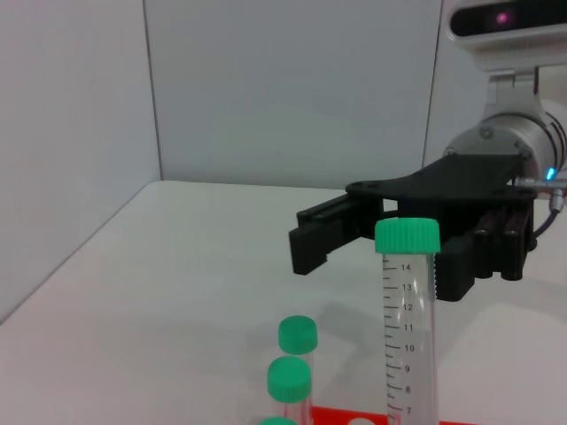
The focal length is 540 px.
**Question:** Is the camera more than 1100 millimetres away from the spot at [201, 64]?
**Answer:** Nope.

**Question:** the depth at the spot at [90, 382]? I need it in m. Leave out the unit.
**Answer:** 0.413

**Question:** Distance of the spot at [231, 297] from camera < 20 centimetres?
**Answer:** Nope.

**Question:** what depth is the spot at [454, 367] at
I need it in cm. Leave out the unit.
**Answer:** 43.2

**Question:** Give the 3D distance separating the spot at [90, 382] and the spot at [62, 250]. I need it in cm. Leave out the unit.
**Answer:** 20.0

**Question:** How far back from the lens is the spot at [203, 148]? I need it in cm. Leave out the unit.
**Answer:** 78.2

